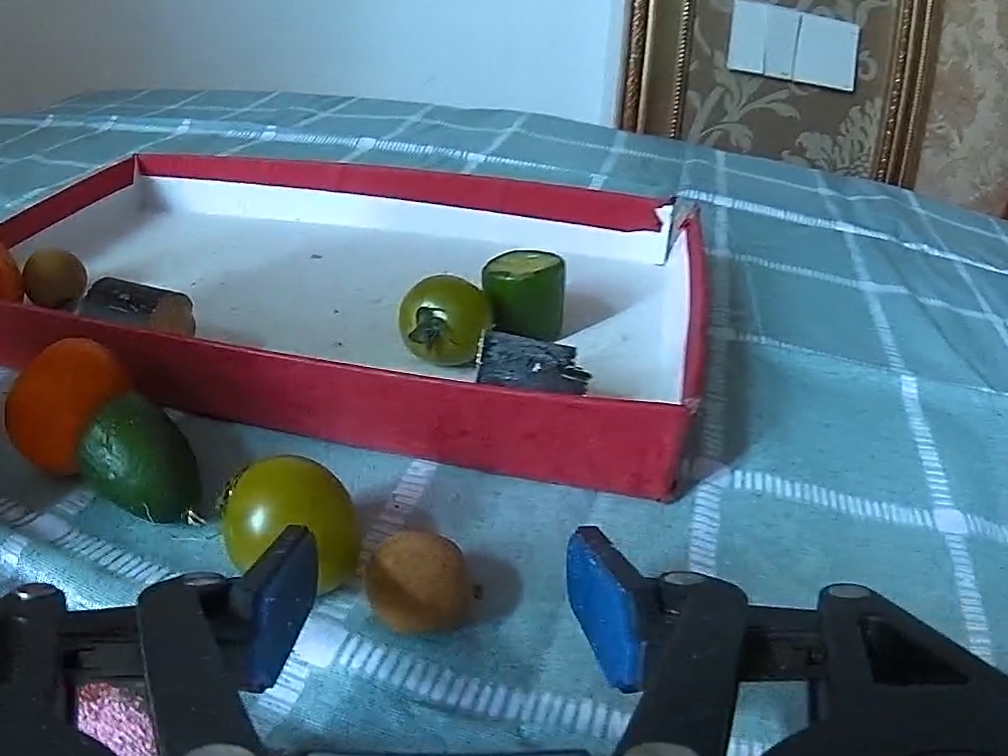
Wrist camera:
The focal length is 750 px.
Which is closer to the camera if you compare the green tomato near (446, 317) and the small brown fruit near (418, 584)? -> the small brown fruit
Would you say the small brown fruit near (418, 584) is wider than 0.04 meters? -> no
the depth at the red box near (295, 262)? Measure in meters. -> about 0.353 meters
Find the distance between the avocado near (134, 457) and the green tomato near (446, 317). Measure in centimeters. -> about 11.9 centimeters
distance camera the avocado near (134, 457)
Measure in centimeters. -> about 19.3 centimeters
